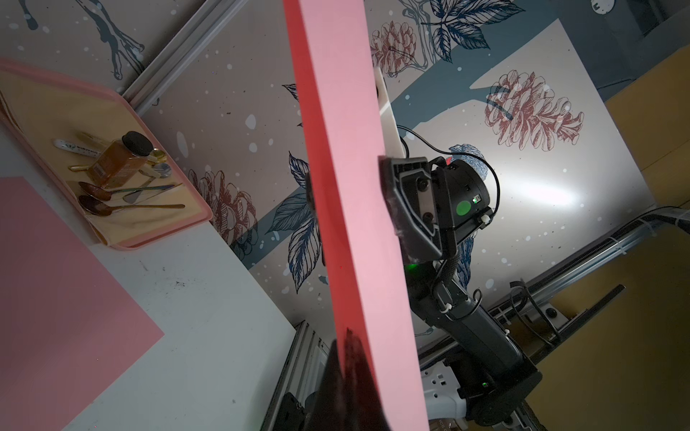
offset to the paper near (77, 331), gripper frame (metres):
left by 0.336, then down by 0.177, then forward by 0.146
